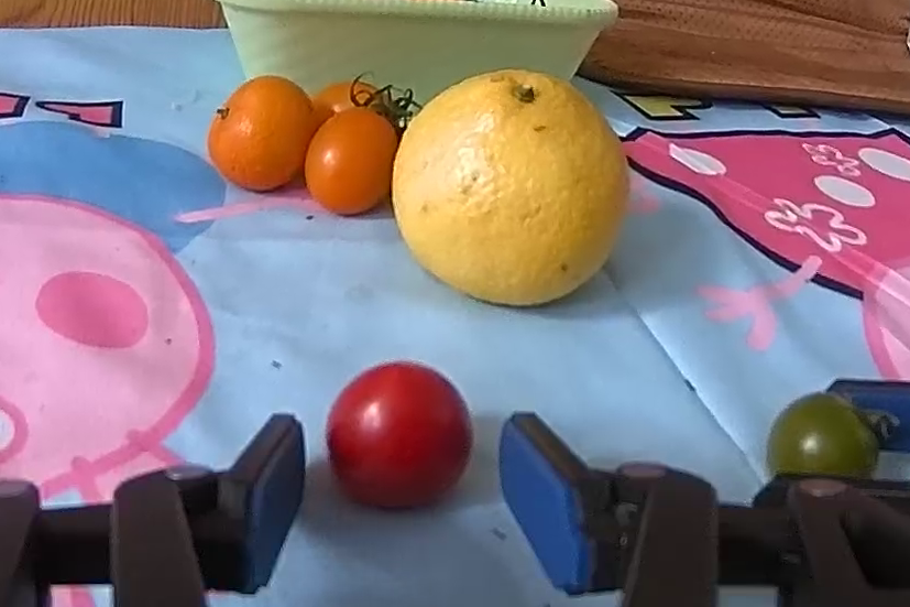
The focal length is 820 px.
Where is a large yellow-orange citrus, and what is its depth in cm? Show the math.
Position in the image: (506, 169)
Opposite edges: (395, 163), (625, 210)
Size in pixels = sqrt((625 - 395)^2 + (210 - 163)^2) = 235 px
Physical size: about 6.2 cm
Distance from the camera = focal length * physical size / size in pixels = 820 * 6.2 / 235 = 21.6 cm
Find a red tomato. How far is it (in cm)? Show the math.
Position in the image: (396, 427)
Opposite edges: (398, 362), (398, 508)
Size in pixels = 508 - 362 = 146 px
Physical size: about 2.8 cm
Distance from the camera = focal length * physical size / size in pixels = 820 * 2.8 / 146 = 15.7 cm
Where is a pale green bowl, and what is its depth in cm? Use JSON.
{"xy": [298, 20], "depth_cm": 28.8}
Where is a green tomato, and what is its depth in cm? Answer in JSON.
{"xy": [819, 432], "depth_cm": 16.0}
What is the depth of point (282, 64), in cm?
30.5
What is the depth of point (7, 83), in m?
0.322
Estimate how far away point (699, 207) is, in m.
0.286
